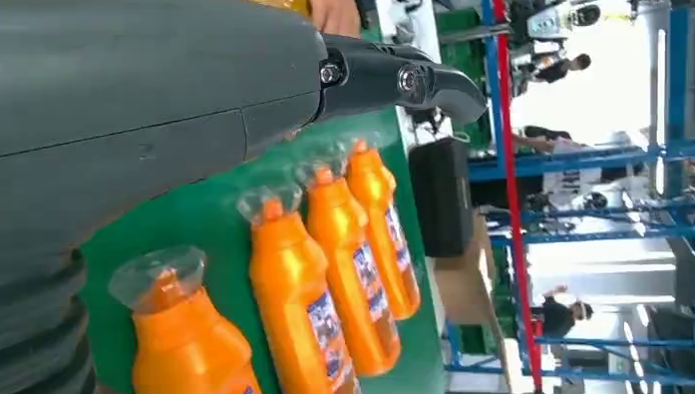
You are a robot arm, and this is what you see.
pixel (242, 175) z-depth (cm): 41.5
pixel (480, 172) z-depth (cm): 220.7
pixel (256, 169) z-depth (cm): 43.5
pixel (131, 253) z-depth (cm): 30.0
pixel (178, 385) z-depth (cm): 26.6
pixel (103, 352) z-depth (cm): 27.3
